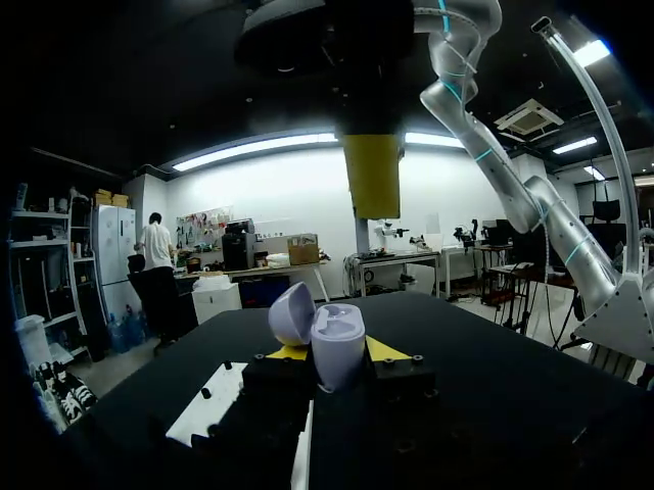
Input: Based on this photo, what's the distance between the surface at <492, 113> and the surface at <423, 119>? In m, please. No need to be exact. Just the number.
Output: 1.5
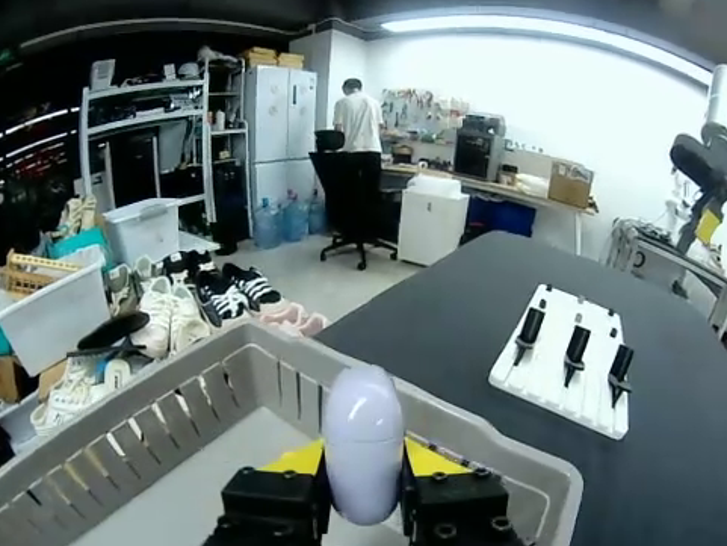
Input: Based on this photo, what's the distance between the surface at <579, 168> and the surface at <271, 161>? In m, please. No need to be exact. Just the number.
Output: 2.9
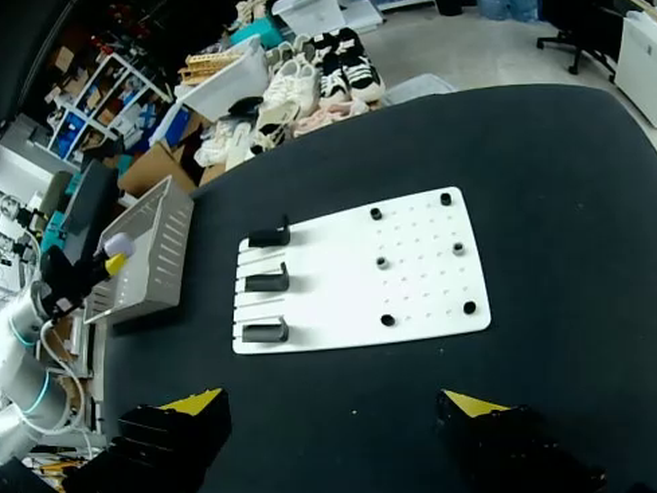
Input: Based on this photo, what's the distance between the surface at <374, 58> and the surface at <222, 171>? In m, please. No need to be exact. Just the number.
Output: 1.6
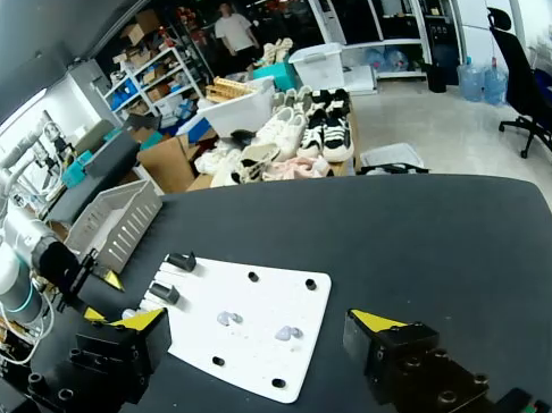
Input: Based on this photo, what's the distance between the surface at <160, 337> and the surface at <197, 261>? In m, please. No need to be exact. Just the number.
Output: 0.3
